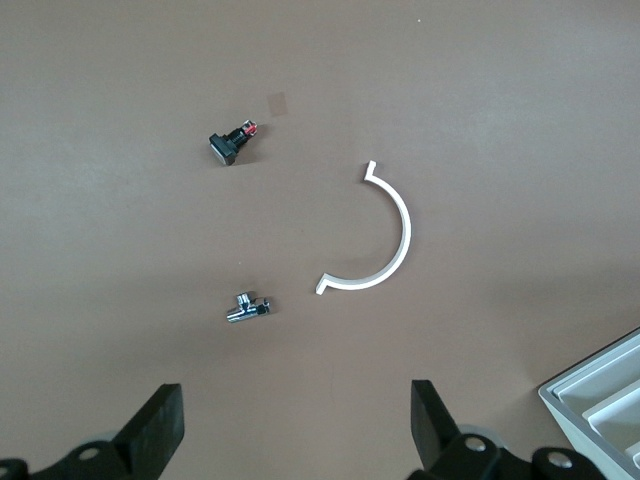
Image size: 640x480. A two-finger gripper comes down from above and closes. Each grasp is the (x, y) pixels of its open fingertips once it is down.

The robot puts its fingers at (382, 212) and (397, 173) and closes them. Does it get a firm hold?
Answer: Yes

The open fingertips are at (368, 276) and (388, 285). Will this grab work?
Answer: No

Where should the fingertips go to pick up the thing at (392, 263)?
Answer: [[389, 248], [410, 257]]

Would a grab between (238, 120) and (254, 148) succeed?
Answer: Yes

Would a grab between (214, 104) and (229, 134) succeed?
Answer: No

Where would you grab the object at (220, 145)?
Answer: [[230, 125], [248, 160]]

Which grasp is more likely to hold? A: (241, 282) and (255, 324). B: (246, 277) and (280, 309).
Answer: A

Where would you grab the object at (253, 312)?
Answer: [[241, 285], [253, 324]]

